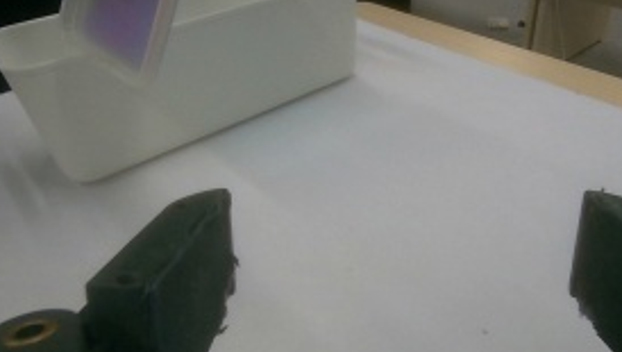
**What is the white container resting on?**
A white-covered table

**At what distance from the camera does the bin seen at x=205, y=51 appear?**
By my estimate, the bin seen at x=205, y=51 is 357 mm from the camera.

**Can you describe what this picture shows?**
A robot gripper's two dark fingers are open over a white surface, with a white plastic bin behind them and a clear-edged item with a purple middle at the bin's near side.

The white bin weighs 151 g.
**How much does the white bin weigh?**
The white bin weighs 151 g.

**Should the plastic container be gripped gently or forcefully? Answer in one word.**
Gently

